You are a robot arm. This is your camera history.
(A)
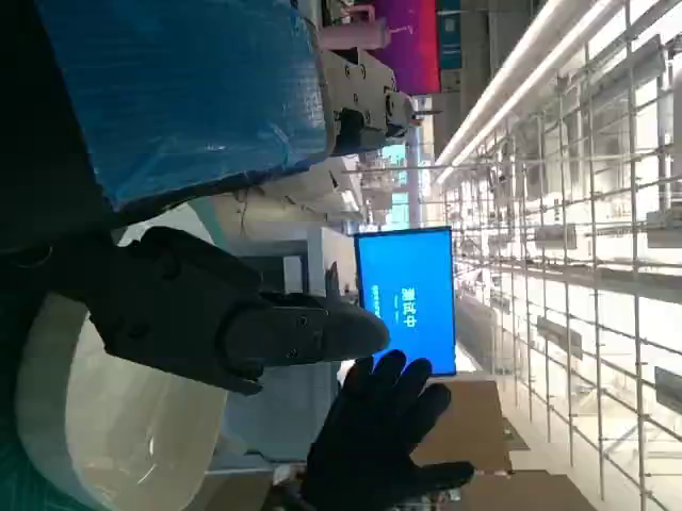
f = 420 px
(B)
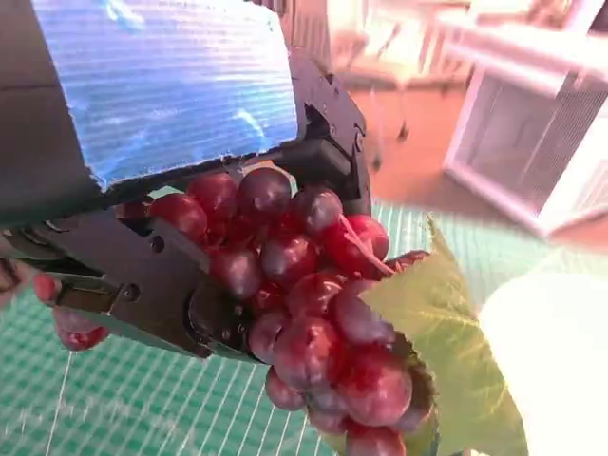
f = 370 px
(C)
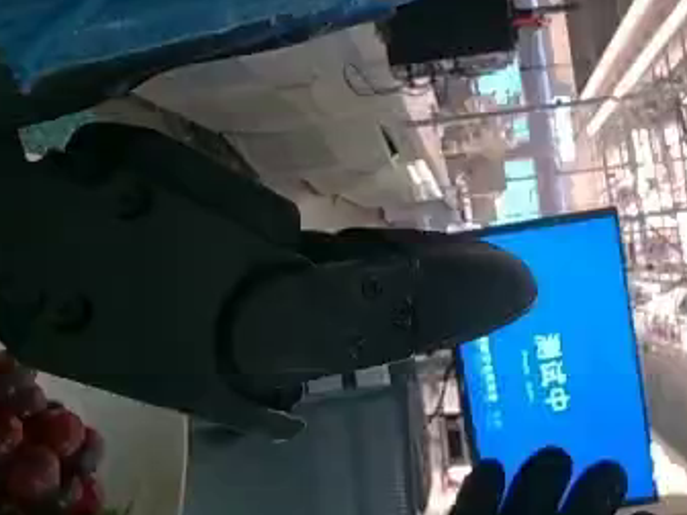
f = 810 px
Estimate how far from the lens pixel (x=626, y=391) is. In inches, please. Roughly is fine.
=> About 58 inches from the camera.
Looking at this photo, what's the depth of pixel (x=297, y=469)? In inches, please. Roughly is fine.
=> The depth is 61 inches.
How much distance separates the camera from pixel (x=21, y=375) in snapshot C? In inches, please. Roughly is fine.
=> 13 inches from the camera.
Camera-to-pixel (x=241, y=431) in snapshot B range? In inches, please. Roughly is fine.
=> That's 8 inches.
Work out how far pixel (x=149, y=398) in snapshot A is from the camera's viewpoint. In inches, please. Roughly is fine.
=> Estimated at 15 inches.
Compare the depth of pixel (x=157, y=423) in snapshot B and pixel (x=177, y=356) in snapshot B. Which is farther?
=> I'd go with pixel (x=177, y=356) in snapshot B.
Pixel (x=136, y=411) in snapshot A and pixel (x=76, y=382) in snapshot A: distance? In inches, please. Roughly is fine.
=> Around 3 inches.
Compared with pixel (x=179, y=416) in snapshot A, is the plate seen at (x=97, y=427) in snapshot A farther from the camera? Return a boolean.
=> False
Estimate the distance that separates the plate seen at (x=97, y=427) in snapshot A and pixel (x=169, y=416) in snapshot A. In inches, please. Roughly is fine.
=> Roughly 4 inches.
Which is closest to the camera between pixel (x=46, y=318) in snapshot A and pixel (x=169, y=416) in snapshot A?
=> Pixel (x=46, y=318) in snapshot A, I think.
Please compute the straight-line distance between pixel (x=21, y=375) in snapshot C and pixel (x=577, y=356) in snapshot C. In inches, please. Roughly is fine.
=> Best guess: 51 inches.
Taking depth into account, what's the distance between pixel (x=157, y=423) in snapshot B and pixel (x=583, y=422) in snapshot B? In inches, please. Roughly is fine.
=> Around 9 inches, point to point.
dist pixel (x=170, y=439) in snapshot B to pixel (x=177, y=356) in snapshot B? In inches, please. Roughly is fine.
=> Estimated: 2 inches.
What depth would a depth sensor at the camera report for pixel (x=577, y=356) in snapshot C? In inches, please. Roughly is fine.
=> Estimated at 58 inches.
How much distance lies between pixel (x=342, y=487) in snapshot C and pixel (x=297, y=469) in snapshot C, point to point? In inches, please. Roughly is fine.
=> Around 4 inches.
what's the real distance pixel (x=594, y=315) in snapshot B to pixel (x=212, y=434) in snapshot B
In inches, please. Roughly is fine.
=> Somewhere around 11 inches.
